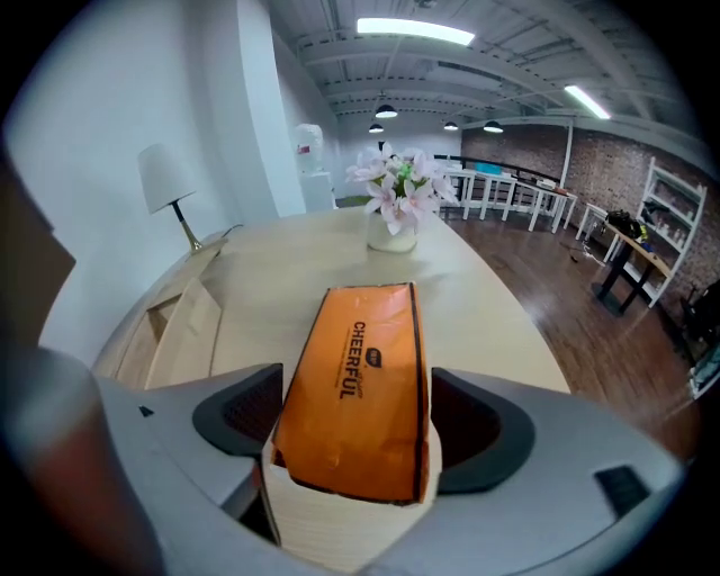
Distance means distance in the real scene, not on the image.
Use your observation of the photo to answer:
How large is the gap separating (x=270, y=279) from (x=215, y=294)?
13.5 cm

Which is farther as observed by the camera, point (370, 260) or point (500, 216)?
point (500, 216)

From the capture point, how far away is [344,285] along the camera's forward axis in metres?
0.274

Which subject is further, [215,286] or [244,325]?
[215,286]

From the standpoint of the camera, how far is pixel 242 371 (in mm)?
68

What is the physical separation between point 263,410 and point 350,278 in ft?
0.772

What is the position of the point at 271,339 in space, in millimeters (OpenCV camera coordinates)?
(-116, 71, 206)

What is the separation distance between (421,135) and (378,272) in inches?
218.32

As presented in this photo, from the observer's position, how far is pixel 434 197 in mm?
241

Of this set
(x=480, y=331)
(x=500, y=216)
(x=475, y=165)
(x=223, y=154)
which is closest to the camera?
(x=480, y=331)

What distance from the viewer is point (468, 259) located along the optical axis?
0.962 feet

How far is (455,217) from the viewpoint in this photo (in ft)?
7.519

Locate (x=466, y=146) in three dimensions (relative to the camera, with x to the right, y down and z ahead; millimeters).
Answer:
(2981, -3895, 3500)

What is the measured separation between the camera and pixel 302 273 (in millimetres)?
313

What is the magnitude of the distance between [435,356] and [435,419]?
10.3cm

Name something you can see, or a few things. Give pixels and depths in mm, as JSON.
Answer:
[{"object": "orange tissue pack", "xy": [360, 372], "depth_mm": 96}]

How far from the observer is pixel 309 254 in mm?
367

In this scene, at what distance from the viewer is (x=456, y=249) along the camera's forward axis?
1.058 ft
